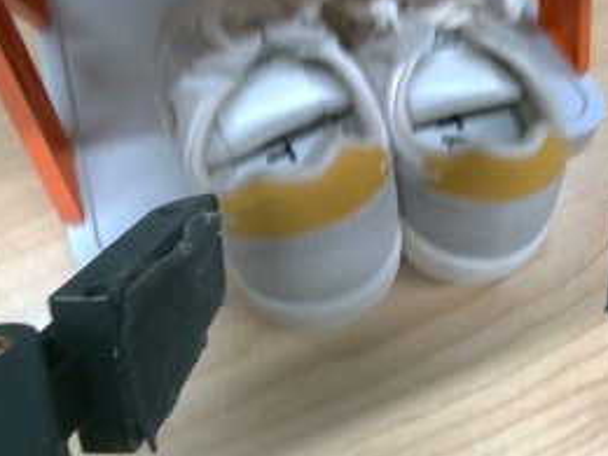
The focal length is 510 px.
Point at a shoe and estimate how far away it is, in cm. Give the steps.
Location: (274, 125)
Endpoints: (189, 185), (377, 108)
Size in pixels = √((377 - 189)² + (185 - 108)²) = 203 px
Physical size ≈ 6.5 cm
Distance = focal length · physical size / size in pixels = 510 · 6.5 / 203 = 16.3 cm
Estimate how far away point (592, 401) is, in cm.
18.6
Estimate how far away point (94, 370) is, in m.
0.065
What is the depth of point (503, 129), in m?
0.175
